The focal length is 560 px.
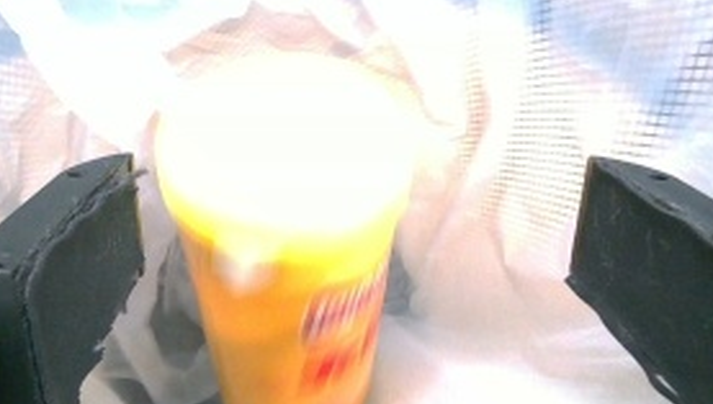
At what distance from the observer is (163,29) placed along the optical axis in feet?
0.57

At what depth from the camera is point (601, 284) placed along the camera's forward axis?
0.10 meters

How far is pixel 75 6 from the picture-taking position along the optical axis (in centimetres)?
14.8

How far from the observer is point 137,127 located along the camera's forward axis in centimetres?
17.3

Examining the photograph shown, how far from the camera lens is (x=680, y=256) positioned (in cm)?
8.2

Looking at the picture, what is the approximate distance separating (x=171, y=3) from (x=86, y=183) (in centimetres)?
10.7

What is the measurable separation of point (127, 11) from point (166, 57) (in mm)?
22

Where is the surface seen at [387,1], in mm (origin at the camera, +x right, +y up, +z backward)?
(10, 67, -184)

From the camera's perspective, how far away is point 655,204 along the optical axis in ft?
0.29

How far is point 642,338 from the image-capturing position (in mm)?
92

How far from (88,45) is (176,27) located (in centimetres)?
3.0

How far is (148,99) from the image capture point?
173 mm

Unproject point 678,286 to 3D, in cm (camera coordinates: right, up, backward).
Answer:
(4.5, -1.2, -8.3)

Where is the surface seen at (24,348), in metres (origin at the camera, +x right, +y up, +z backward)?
(-0.040, -0.018, -0.065)

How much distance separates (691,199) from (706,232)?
0.41 inches

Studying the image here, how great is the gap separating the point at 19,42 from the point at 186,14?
0.173ft

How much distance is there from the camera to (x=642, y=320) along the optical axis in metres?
0.09
